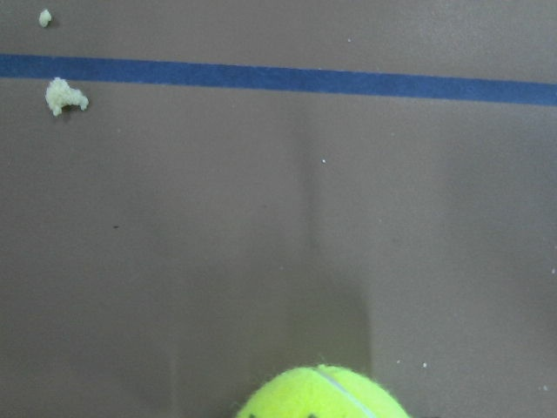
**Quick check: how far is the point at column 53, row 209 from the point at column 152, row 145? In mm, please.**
approximately 48 mm

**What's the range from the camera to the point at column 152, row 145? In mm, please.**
approximately 168 mm

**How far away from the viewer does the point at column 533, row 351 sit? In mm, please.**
approximately 174 mm

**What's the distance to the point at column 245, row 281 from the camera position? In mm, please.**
approximately 168 mm

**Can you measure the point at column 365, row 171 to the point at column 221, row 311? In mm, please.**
approximately 85 mm

